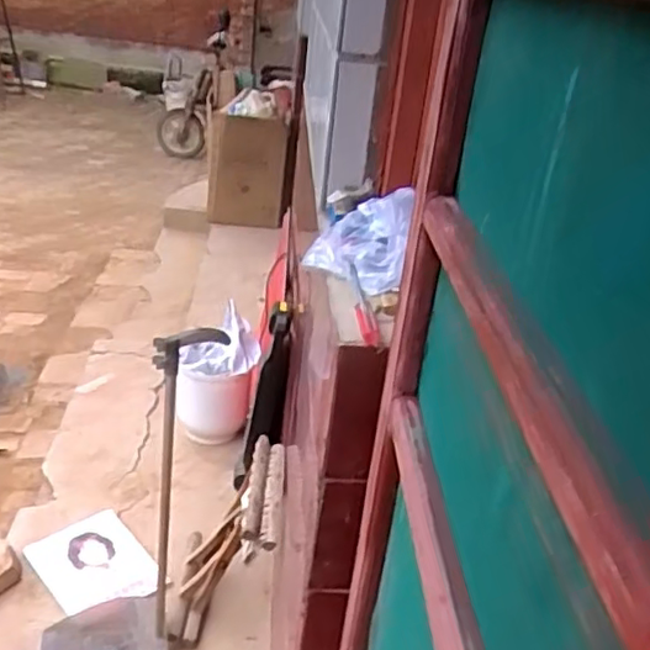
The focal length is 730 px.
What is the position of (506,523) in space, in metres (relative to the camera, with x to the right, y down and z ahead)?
(0.173, 0.189, 0.689)

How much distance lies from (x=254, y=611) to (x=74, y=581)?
470 millimetres

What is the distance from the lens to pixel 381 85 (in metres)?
1.143

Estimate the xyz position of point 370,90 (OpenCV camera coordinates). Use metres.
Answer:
(0.074, -0.381, 1.186)

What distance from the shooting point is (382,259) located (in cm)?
100.9

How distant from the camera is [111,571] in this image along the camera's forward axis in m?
1.841

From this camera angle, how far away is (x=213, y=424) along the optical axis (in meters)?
2.354

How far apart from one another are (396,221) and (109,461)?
4.966 ft

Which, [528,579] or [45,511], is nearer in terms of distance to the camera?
[528,579]

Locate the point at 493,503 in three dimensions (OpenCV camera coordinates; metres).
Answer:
(0.163, 0.173, 0.699)

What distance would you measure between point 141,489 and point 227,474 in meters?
0.254

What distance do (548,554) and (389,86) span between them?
29.56 inches

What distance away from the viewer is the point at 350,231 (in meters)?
1.065

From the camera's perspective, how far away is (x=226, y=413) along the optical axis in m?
2.326

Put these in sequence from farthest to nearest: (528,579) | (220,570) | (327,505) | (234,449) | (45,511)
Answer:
1. (234,449)
2. (45,511)
3. (220,570)
4. (327,505)
5. (528,579)

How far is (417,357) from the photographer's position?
75.0 centimetres

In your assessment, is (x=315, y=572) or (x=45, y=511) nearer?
(x=315, y=572)

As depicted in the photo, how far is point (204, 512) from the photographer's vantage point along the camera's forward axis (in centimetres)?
206.0

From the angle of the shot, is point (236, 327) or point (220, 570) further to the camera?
point (236, 327)

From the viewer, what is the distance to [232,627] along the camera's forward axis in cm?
170.1

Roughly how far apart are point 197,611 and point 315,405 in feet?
1.822

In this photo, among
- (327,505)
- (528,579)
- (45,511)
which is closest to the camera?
(528,579)

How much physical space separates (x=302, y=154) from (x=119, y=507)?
1.494 metres
